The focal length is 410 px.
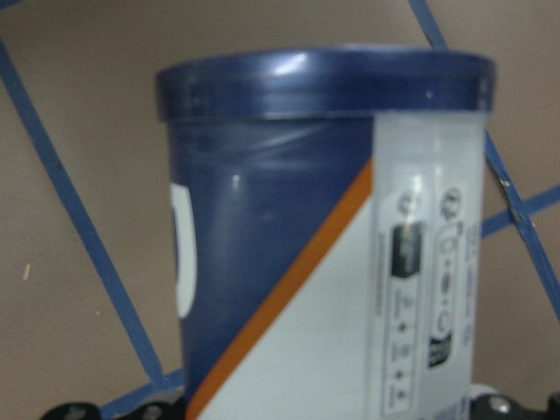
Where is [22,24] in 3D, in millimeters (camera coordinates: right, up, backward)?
(-149, 108, -233)

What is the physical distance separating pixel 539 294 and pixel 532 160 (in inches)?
3.29

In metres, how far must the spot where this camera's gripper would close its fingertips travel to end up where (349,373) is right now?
0.067

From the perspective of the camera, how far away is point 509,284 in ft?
0.823

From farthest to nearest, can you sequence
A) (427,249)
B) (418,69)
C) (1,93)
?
(1,93) > (427,249) > (418,69)

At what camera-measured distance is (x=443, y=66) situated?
0.094 m

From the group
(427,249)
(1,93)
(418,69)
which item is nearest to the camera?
(418,69)

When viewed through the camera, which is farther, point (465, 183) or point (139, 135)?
point (139, 135)

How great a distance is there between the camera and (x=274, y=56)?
88 millimetres

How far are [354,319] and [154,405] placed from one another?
5.8cm

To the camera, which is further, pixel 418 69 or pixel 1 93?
pixel 1 93

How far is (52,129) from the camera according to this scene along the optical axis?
0.768ft

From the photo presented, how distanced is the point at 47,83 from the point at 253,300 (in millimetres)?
213

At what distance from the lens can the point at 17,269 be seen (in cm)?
23.4

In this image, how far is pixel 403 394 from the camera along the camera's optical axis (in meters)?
0.104

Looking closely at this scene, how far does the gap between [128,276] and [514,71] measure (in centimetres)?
26.4

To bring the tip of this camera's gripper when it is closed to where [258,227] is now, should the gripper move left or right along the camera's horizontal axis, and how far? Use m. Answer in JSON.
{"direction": "left", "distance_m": 0.017}

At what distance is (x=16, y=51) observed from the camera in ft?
0.763

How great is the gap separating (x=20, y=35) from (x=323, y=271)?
0.242 meters

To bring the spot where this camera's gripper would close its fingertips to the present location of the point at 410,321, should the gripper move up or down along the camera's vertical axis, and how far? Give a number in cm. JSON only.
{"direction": "up", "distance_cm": 2.5}

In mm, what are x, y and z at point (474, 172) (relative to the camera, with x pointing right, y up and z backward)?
(65, 13, -136)

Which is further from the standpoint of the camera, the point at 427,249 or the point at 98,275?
the point at 98,275

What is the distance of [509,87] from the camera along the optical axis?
24.9cm

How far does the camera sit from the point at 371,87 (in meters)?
0.085

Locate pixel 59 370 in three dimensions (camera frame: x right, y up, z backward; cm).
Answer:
(-12.9, -9.3, -23.5)

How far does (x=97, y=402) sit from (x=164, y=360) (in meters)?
0.046

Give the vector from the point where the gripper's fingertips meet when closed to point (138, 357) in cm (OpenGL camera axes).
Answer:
(-9.6, -2.8, -7.7)
